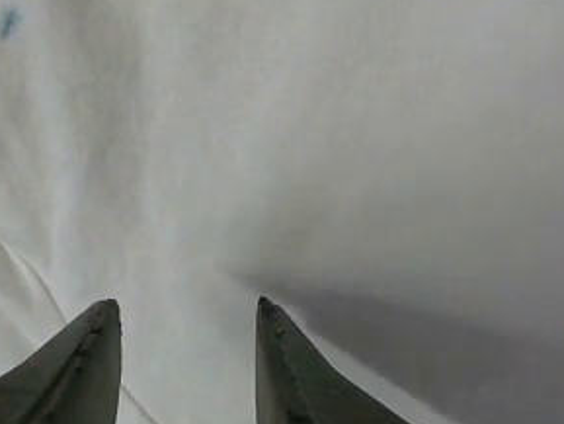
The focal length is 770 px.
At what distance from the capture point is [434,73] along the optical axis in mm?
133

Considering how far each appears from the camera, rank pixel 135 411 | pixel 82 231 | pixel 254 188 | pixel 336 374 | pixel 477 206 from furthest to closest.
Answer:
pixel 135 411 → pixel 82 231 → pixel 254 188 → pixel 477 206 → pixel 336 374

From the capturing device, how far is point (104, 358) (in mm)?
128

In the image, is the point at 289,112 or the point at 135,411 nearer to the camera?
the point at 289,112

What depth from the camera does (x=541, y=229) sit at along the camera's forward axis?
131 mm

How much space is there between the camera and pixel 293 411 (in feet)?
0.297

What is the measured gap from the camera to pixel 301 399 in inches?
3.69

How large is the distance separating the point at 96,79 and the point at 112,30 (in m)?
0.011

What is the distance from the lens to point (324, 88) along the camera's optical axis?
0.478 feet

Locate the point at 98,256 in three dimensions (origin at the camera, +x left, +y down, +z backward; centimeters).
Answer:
(4.8, 1.2, -19.6)

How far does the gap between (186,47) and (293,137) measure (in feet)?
0.101

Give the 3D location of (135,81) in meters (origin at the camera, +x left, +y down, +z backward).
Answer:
(0.033, -0.030, -0.172)

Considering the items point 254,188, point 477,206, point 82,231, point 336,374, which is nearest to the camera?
point 336,374

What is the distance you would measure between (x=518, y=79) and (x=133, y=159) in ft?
0.302

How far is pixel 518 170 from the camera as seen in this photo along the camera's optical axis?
0.130 m

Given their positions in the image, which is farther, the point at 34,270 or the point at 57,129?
the point at 34,270

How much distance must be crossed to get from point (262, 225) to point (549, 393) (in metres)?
0.065

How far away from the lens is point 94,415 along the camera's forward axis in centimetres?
11.9

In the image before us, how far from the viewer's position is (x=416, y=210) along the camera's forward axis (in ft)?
0.471

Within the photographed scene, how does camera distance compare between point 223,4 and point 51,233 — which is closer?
point 223,4

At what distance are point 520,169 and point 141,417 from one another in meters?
0.133

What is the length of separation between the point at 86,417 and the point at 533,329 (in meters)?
0.078

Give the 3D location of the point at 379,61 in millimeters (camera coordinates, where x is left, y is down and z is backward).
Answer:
(-17, -26, -138)
